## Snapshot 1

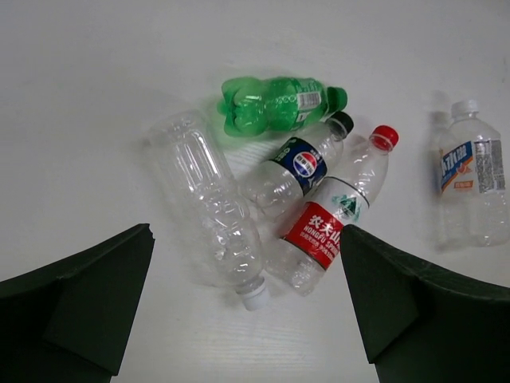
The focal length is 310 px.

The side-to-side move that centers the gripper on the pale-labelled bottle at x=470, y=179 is 28.0 cm right.
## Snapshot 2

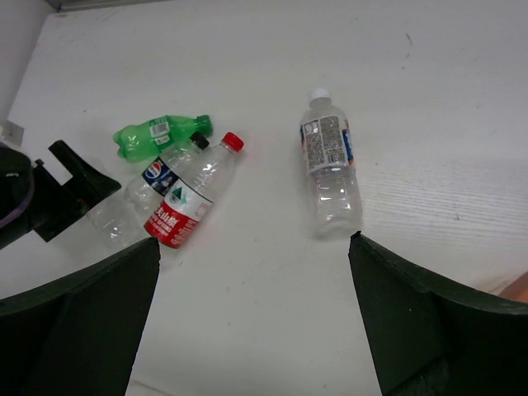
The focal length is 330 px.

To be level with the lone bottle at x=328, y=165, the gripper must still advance 21.2 cm.
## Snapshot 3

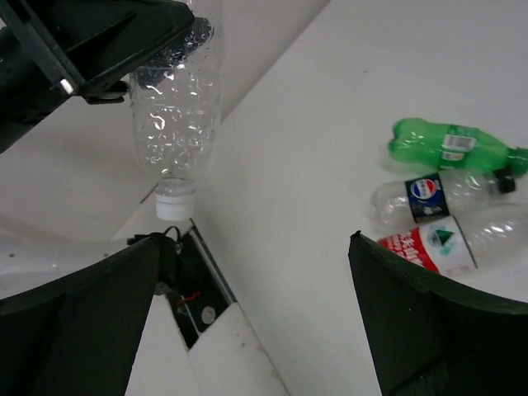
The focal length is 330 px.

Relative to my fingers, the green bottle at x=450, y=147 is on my right.
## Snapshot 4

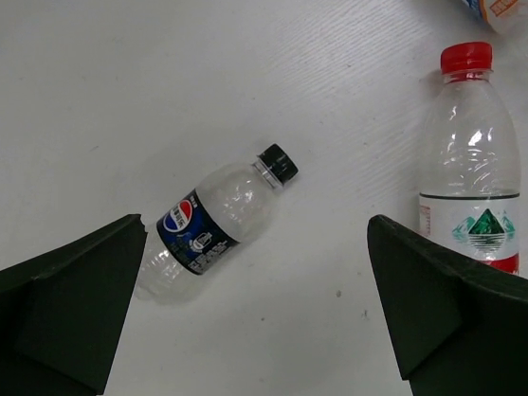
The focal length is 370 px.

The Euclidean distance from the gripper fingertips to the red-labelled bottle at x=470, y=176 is 16.6 cm.
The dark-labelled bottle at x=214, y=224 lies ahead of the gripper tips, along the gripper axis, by 6.3 cm.
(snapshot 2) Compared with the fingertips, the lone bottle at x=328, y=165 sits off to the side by 8.5 cm right.
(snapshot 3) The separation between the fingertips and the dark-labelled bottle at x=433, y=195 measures 30.6 cm.
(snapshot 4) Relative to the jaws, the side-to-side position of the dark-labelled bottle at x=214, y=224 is 3.3 cm left.
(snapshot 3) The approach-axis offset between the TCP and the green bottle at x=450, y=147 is 21.6 cm.
